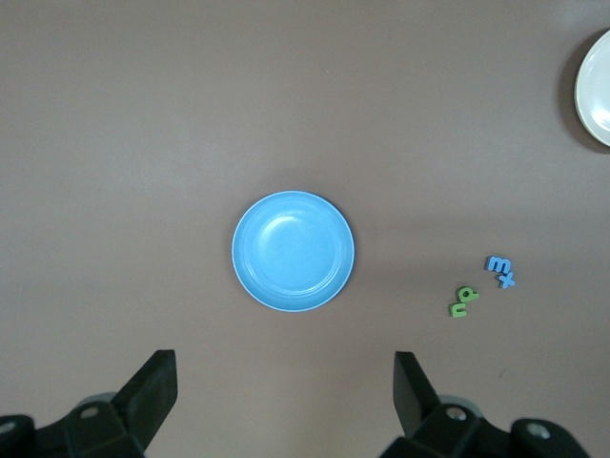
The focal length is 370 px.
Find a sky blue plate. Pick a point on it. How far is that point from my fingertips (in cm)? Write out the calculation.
Where the fingertips would meet: pixel (284, 372), depth ≈ 16.4 cm
Sky blue plate: pixel (293, 250), depth ≈ 62.2 cm
Forward = object depth - fingertip depth = 62.2 - 16.4 = 45.8 cm
Right of the fingertips ≈ -1.5 cm
Down from the fingertips ≈ -3.3 cm
Total distance = sqrt(forward^2 + right^2 + down^2) = sqrt(45.8^2 + (-1.5)^2 + (-3.3)^2) = 45.9 cm
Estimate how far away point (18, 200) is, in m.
0.62
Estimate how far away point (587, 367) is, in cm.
64.9
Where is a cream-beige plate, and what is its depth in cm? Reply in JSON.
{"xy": [595, 90], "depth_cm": 57.5}
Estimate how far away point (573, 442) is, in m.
0.09
